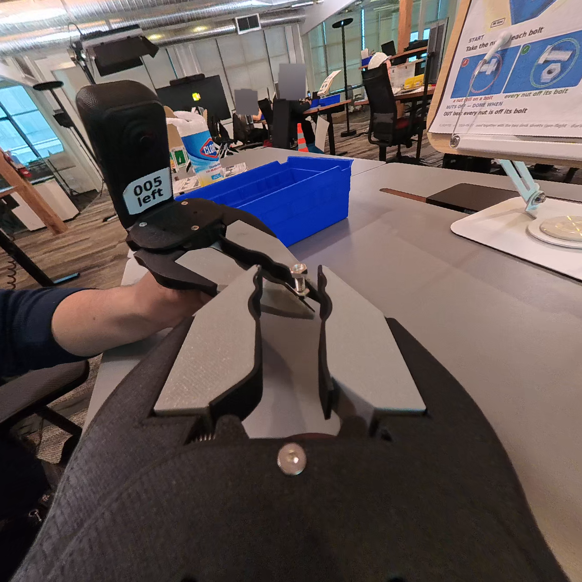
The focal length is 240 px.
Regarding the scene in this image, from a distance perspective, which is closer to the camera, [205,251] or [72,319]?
[205,251]

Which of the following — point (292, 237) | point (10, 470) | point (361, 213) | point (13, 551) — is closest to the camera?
point (13, 551)

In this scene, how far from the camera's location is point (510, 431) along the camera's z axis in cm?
16.7

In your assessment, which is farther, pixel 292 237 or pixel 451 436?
pixel 292 237

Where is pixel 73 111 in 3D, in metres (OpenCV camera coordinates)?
(-4.426, -3.648, 4.969)

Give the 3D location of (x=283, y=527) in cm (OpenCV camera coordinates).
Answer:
(-0.1, 4.0, 4.1)

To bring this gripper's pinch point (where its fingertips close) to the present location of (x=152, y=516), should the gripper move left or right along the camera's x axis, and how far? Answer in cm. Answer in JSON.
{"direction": "left", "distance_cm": 2.3}

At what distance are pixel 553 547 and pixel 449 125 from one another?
0.386m

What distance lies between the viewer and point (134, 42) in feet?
3.791

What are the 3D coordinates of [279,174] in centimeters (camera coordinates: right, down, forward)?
(-2.7, -27.1, 57.0)

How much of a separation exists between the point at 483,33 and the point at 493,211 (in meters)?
0.224

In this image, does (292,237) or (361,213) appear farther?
(361,213)

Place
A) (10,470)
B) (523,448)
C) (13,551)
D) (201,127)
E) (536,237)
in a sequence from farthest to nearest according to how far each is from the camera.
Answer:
(201,127), (536,237), (10,470), (13,551), (523,448)

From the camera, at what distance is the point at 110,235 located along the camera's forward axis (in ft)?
11.371

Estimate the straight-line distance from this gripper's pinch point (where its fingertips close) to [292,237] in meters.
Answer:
0.292

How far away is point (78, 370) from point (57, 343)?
150 millimetres

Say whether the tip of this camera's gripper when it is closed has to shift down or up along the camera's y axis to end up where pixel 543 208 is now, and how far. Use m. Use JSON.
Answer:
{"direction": "up", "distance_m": 0.105}

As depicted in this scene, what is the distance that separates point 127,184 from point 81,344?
0.782ft

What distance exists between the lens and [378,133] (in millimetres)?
2645

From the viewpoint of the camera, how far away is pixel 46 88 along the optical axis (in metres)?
3.508

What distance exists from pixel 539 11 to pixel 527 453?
36.6 cm

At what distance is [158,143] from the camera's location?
16.6 cm

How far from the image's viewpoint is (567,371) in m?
0.188

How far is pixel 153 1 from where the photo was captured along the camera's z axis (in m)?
3.991

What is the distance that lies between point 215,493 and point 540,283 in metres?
0.353

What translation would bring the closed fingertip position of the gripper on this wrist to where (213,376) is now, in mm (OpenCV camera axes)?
(-22, 39, -82)

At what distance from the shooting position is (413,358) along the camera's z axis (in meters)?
0.077
